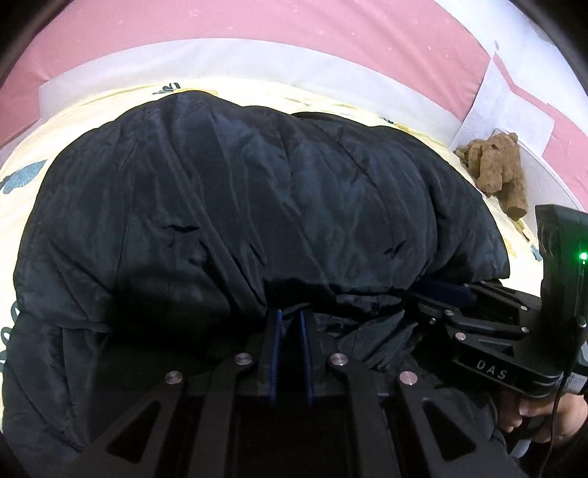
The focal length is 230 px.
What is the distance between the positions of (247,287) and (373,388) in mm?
71

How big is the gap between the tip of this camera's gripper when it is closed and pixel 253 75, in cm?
65.5

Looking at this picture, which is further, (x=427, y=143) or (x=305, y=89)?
(x=427, y=143)

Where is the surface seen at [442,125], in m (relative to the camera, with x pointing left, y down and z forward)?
(-0.678, -0.594, 0.719)

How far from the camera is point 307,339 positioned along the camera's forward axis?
0.285 feet

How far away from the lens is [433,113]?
26.39 inches

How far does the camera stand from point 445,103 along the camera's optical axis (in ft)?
2.065

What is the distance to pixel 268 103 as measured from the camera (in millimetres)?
433

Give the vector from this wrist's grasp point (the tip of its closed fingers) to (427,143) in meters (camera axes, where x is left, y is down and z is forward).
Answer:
(-0.550, -0.494, 0.577)

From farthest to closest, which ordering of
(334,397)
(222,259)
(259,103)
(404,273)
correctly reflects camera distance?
(259,103)
(404,273)
(222,259)
(334,397)

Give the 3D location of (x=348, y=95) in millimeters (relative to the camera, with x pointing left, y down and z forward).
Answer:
(-186, -529, 583)

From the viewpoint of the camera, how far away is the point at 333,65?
19.40 inches

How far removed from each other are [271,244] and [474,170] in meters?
1.053

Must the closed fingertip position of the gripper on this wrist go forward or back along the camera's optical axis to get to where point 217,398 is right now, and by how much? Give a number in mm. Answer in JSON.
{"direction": "back", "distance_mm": 76}

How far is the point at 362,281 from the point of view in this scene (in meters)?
0.123

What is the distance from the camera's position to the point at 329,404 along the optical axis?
6.2cm

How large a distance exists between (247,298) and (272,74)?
2.172 feet

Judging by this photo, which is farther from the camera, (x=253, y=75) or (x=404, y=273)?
(x=253, y=75)

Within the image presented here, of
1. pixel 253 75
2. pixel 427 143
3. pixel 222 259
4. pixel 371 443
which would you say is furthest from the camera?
pixel 427 143

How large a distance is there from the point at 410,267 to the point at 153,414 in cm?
15.4

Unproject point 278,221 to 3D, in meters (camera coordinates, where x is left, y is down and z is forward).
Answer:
(0.006, -0.017, 0.109)

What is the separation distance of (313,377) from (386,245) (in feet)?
0.299

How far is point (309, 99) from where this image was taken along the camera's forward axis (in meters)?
0.539

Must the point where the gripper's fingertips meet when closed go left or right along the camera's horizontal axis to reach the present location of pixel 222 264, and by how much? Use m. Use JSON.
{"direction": "left", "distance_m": 0.032}

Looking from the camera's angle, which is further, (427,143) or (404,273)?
(427,143)

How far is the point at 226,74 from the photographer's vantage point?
454 mm
